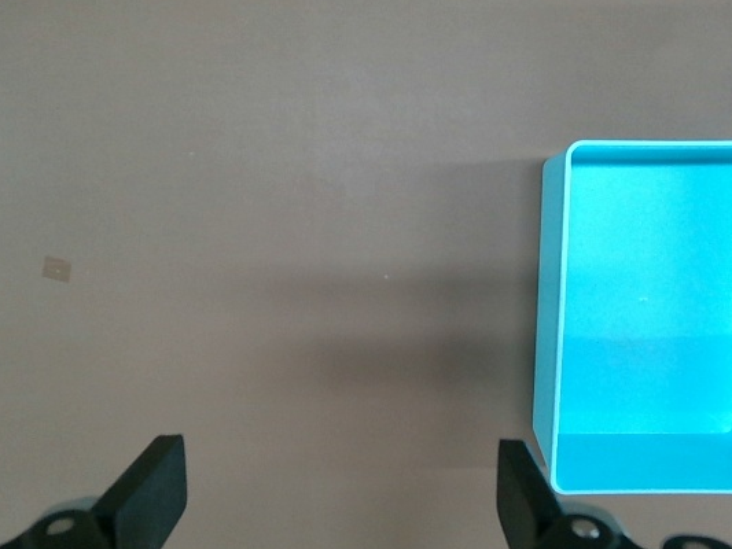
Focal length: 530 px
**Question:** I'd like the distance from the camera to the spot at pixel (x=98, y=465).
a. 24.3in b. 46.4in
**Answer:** a

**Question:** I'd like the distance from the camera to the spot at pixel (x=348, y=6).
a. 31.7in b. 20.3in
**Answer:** b

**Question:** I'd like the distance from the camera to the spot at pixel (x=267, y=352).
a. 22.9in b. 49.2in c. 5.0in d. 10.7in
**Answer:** a

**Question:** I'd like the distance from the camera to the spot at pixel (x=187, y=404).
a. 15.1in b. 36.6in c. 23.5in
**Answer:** c

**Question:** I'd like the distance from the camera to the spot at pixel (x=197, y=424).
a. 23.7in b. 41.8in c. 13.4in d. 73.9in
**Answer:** a

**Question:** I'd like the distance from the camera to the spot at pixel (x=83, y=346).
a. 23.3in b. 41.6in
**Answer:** a

